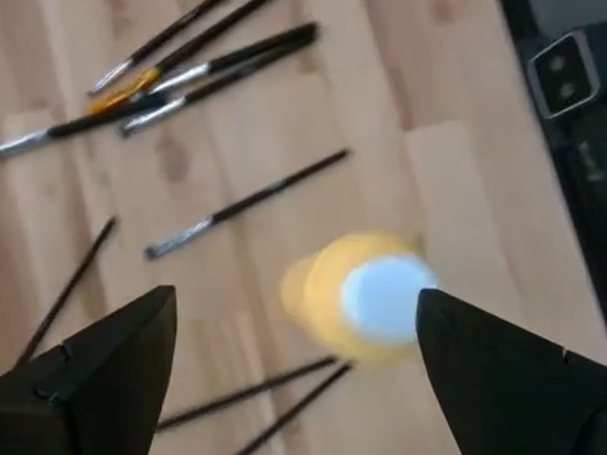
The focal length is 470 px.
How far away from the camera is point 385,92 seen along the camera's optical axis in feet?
1.093

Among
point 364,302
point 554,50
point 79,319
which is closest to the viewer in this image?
point 364,302

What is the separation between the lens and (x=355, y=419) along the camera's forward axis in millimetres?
303

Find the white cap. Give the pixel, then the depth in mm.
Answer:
(387, 292), 151 mm

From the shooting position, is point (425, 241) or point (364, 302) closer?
point (364, 302)

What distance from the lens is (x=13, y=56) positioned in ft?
0.993

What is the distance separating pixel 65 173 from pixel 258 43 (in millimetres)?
160

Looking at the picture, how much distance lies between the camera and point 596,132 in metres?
0.315

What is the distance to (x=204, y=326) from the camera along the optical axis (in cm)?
29.7

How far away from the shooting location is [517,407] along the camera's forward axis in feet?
0.243

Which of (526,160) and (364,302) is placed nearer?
(364,302)

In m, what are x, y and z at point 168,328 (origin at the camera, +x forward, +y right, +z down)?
(0.097, -0.029, 0.022)

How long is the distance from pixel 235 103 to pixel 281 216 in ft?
0.278

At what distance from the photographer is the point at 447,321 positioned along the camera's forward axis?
0.305 ft

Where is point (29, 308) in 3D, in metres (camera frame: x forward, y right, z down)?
(0.284, -0.179, 0.053)

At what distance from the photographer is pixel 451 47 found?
34.4cm

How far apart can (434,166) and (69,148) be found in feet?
0.820

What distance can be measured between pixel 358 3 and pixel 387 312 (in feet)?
0.876
